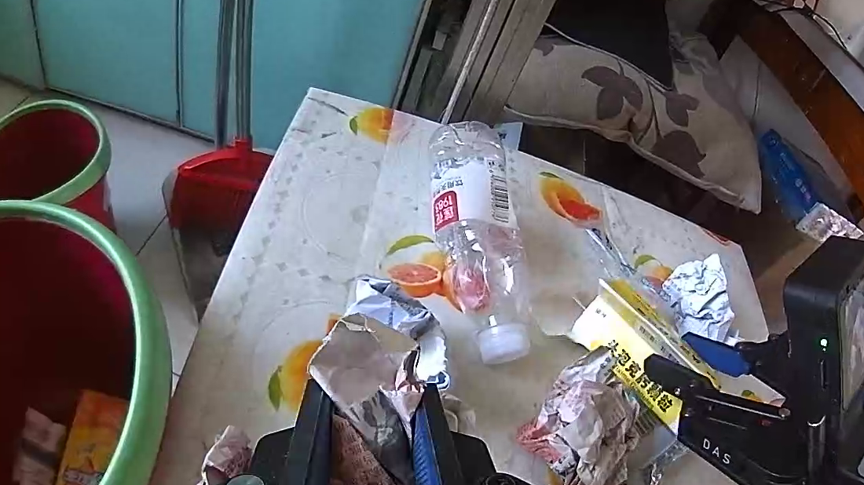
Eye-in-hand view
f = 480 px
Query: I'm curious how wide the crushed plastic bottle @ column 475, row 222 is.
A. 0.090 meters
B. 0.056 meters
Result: B.
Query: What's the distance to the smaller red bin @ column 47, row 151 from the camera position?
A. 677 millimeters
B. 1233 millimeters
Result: A.
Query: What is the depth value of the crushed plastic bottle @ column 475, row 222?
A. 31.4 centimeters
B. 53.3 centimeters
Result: A.
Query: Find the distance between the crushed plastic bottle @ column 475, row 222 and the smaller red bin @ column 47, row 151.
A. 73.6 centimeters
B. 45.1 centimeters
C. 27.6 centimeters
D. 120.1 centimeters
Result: A.
